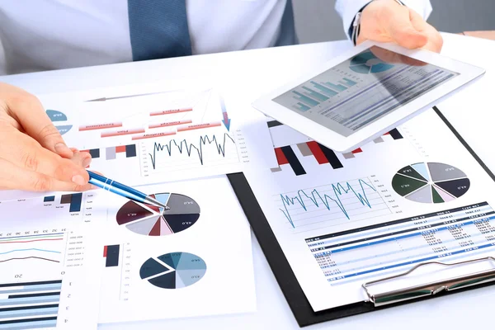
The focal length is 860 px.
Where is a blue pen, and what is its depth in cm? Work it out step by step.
Location: (123, 190)
Edge pixels: (87, 172), (169, 209)
Size in the image = √((169 − 87)² + (209 − 172)²) = 90 px
True size ≈ 9.2 cm
Depth = focal length × true size / size in the image = 860 × 9.2 / 90 = 87.9 cm
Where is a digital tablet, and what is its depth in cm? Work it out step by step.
Location: (365, 92)
Edge pixels: (257, 109), (483, 69)
Size in the image = √((483 − 257)² + (109 − 69)²) = 230 px
True size ≈ 24.7 cm
Depth = focal length × true size / size in the image = 860 × 24.7 / 230 = 92.4 cm
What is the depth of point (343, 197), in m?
0.876
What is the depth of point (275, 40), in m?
1.300
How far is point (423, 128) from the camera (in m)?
0.969
